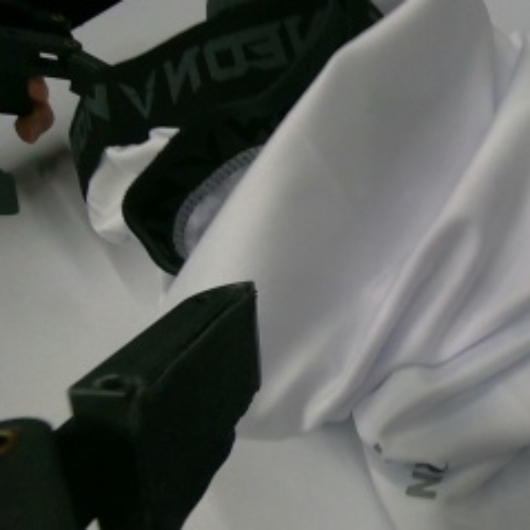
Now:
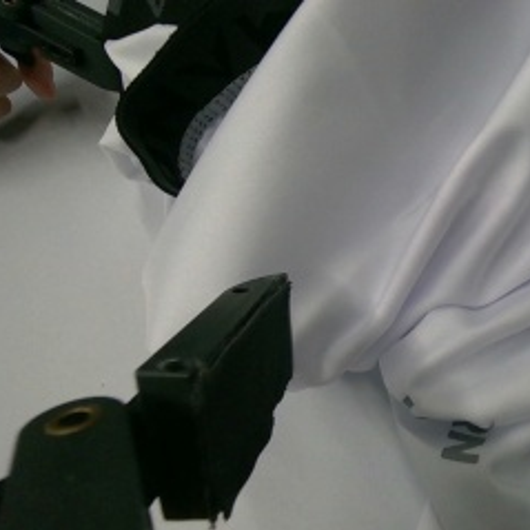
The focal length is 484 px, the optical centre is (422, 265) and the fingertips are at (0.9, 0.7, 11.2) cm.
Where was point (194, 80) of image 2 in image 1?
[188, 170]
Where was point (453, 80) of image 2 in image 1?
[411, 177]
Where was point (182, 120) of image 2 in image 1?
[177, 201]
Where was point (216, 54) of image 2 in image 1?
[207, 148]
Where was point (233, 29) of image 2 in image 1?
[224, 129]
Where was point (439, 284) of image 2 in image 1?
[403, 346]
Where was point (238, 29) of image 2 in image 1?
[227, 129]
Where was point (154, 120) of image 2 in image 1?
[153, 206]
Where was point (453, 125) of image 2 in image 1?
[412, 213]
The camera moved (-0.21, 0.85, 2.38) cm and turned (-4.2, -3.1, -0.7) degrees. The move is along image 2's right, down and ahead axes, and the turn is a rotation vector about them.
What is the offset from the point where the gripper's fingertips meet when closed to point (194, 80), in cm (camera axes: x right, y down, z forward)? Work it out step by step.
Match in image 1: (188, 170)
Lens distortion: small
Corrected for the turn = (188, 170) rotated by (4.2, 3.1, 0.7) degrees = (217, 133)
Shift in y = 133 - 80 = 53 px
Pixels from centre = 133 - 265 = -132 px
Depth = (focal length * move down - pixels from centre * move ahead) / shift = (484 * 0.85 - (-132) * 2.38) / 53 = (411.4 - (-314.16)) / 53 = 725.56 / 53 = 13.7 cm
Right of the camera = (x - centre x) * depth / focal length = (194 - 422) * 13.7 / 484 = -6.5 cm
Down from the camera = (y - centre y) * depth / focal length = (80 - 265) * 13.7 / 484 = -5.2 cm
From the fingertips = (right, down, depth) - fingertips = (-6.5, -5.2, 13.7) - (0.9, 0.7, 11.2) = (-7.4, -5.9, 2.5) cm
Between the fingers? no
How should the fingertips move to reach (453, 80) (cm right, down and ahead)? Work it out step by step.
Match in image 1: (411, 177)
Lens distortion: small
Corrected for the turn = (411, 177) rotated by (4.2, 3.1, 0.7) degrees = (439, 140)
Shift in y = 140 - 80 = 60 px
Pixels from centre = 140 - 265 = -125 px
Depth = (focal length * move down - pixels from centre * move ahead) / shift = (484 * 0.85 - (-125) * 2.38) / 60 = (411.4 - (-297.5)) / 60 = 708.9 / 60 = 11.8 cm
Right of the camera = (x - centre x) * depth / focal length = (453 - 422) * 11.8 / 484 = 0.8 cm
Down from the camera = (y - centre y) * depth / focal length = (80 - 265) * 11.8 / 484 = -4.5 cm
From the fingertips = (right, down, depth) - fingertips = (0.8, -4.5, 11.8) - (0.9, 0.7, 11.2) = (-0.1, -5.2, 0.6) cm
Between the fingers? no
